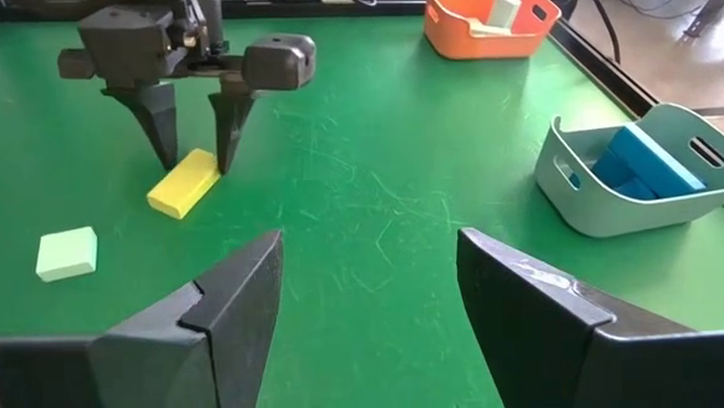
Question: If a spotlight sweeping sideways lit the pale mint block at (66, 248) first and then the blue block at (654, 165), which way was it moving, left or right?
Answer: right

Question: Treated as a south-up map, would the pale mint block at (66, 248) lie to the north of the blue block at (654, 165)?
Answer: yes

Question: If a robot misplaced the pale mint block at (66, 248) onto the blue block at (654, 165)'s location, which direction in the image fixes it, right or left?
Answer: left

